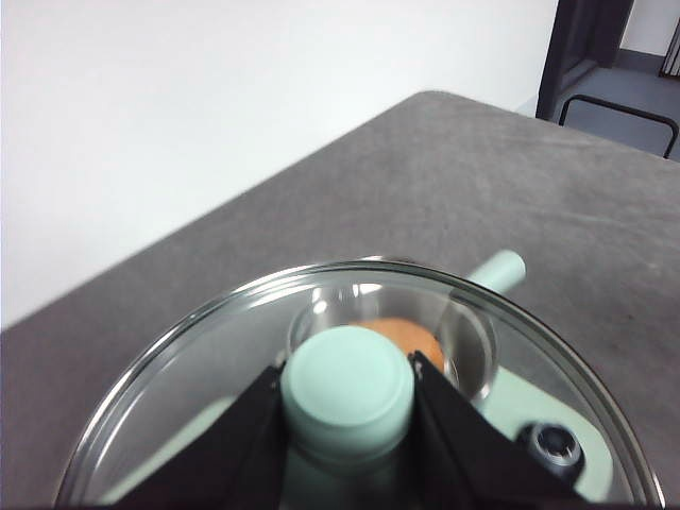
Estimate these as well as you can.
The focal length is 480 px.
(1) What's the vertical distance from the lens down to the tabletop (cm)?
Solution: The camera is at 42.6 cm.
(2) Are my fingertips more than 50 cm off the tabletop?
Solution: Nope.
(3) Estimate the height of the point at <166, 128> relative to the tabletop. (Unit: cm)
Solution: It's 14.1 cm up.
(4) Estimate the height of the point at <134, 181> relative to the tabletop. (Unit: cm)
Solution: Its height is 9.3 cm.
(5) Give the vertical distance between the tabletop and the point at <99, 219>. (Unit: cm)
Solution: Its height is 6.7 cm.
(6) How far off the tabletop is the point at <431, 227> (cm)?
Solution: It's 0.0 cm up.
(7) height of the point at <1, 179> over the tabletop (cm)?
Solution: It's 16.0 cm up.
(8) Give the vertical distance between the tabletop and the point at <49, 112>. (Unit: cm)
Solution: It's 20.6 cm up.
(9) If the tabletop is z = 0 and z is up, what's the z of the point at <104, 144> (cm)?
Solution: Its height is 15.2 cm.
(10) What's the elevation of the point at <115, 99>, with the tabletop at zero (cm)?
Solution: Its height is 19.5 cm.
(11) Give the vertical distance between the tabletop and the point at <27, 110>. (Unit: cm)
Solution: Its height is 21.6 cm.
